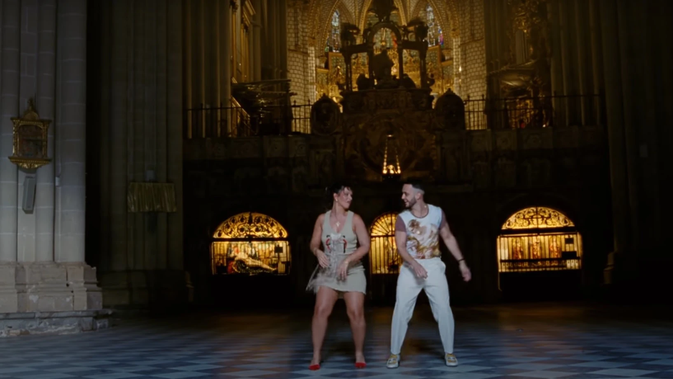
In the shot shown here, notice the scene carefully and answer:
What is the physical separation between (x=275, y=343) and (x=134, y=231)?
9.79m

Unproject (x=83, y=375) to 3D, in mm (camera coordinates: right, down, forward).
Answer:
(-2367, 1740, 8367)

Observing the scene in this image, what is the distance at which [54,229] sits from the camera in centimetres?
1566

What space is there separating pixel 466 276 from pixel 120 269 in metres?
13.5

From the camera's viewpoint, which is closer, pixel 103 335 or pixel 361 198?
pixel 103 335

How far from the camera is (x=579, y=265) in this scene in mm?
26266

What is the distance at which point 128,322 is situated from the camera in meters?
18.1

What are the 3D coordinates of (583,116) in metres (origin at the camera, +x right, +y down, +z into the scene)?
(7.43, -2.20, 26.84)

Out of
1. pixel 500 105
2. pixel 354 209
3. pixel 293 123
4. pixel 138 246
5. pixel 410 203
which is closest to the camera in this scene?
pixel 410 203

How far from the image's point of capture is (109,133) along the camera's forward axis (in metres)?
20.6

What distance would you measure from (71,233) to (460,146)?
554 inches

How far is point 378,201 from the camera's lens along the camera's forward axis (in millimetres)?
27047

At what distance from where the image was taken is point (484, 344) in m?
11.1

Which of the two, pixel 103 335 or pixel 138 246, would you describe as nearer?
pixel 103 335

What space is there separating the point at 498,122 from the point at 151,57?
17131 millimetres

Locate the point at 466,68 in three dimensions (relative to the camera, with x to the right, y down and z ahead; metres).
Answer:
(7.58, -7.04, 51.97)

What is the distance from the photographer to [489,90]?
36781 mm

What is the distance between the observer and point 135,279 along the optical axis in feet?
67.1

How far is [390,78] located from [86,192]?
11.9m

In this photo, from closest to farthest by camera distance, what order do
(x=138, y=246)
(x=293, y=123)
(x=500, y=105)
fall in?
(x=138, y=246)
(x=500, y=105)
(x=293, y=123)

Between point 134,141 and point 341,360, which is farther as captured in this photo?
point 134,141

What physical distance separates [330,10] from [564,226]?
34240mm

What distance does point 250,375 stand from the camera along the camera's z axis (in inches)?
319
